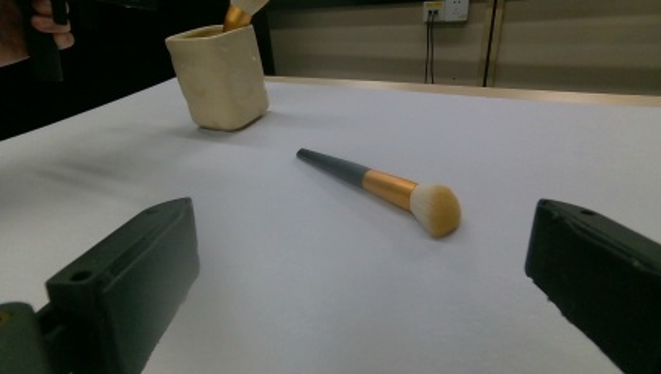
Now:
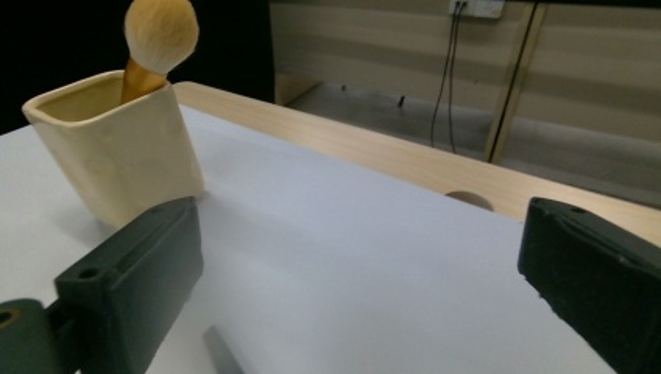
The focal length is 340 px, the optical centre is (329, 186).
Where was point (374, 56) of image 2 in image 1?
[363, 66]
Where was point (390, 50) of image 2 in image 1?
[376, 59]
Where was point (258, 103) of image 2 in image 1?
[284, 78]
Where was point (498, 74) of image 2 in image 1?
[472, 69]
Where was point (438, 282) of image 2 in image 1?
[437, 124]
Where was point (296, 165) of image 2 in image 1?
[328, 94]
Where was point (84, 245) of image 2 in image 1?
[192, 140]
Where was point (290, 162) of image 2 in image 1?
[323, 94]
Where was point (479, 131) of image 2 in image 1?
hidden
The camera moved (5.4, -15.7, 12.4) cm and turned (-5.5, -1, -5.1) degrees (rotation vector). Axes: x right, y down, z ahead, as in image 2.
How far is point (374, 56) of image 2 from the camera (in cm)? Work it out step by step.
Match in image 1: (363, 66)
Lens distortion: small
Corrected for the turn = (363, 66) rotated by (5.5, 1, 5.1) degrees = (383, 32)
Parallax in y = 32 - 56 = -24 px
Pixels from centre = 32 - 186 = -154 px
Depth = (focal length * move down - pixels from centre * move ahead) / parallax = (340 * (-15.7) - (-154) * 12.4) / (-24) = (-5338 - (-1909.6)) / (-24) = -3428.4 / (-24) = 142.8 cm
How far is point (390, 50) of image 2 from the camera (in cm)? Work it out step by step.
Match in image 1: (376, 59)
Lens distortion: small
Corrected for the turn = (376, 59) rotated by (5.5, 1, 5.1) degrees = (397, 25)
Parallax in y = 25 - 50 = -25 px
Pixels from centre = 25 - 186 = -161 px
Depth = (focal length * move down - pixels from centre * move ahead) / parallax = (340 * (-15.7) - (-161) * 12.4) / (-25) = (-5338 - (-1996.4)) / (-25) = -3341.6 / (-25) = 133.7 cm
